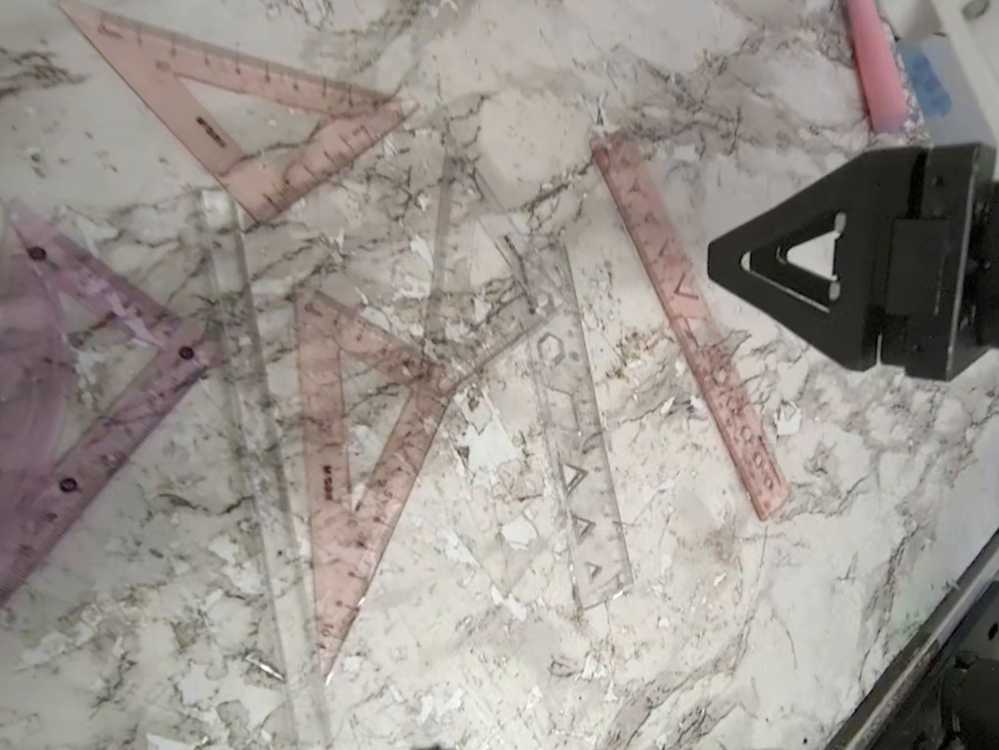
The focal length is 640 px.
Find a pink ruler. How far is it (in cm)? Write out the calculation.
Pixel: (616, 155)
Edge pixels: (609, 138), (779, 509)
Size in the image = √((779 - 609)² + (509 - 138)²) = 408 px
Actual size ≈ 20.9 cm
Distance from the camera = focal length × actual size / size in the image = 640 × 20.9 / 408 = 32.8 cm
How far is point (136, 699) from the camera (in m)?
0.192
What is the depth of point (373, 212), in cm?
25.7
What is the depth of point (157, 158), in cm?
21.8
